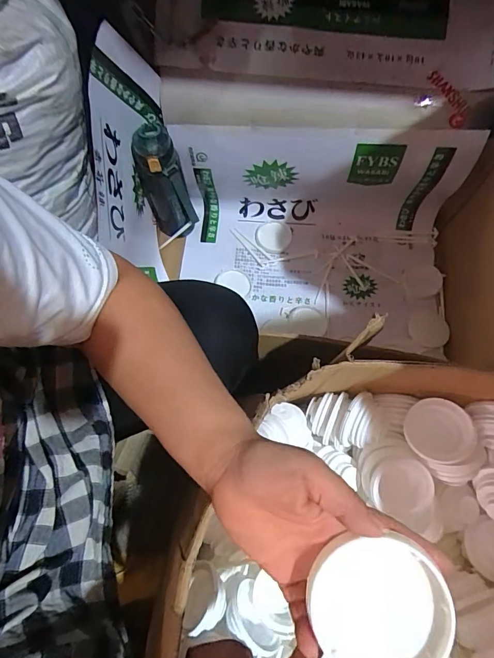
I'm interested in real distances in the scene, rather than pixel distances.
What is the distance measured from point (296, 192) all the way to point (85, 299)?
588mm

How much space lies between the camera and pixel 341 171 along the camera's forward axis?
2.317 feet

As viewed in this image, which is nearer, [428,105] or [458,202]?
[428,105]

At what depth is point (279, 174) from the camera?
73.1cm

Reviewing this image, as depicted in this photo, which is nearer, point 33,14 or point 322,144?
point 33,14

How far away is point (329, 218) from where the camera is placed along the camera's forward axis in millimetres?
844

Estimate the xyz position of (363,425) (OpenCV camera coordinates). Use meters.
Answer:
(0.139, 0.116, 0.462)

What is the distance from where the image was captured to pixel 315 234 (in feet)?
2.788

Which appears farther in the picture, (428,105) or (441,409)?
(428,105)

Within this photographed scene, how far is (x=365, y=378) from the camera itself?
1.454 ft

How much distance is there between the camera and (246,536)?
0.255m

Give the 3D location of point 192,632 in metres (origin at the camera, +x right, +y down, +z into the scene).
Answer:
(-0.057, 0.317, 0.402)

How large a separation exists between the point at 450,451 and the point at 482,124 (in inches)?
21.32

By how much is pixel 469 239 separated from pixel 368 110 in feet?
1.158

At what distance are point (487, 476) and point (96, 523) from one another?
475 mm

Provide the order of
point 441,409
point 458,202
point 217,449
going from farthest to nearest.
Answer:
point 458,202
point 441,409
point 217,449

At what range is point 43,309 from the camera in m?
0.283

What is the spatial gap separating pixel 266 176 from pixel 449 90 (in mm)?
320

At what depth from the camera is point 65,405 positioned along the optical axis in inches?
15.83

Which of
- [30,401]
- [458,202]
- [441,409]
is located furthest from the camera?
[458,202]

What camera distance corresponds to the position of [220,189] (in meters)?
0.796

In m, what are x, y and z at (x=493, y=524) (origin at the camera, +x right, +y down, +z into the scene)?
(0.295, 0.234, 0.462)

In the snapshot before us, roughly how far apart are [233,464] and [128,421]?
207 mm
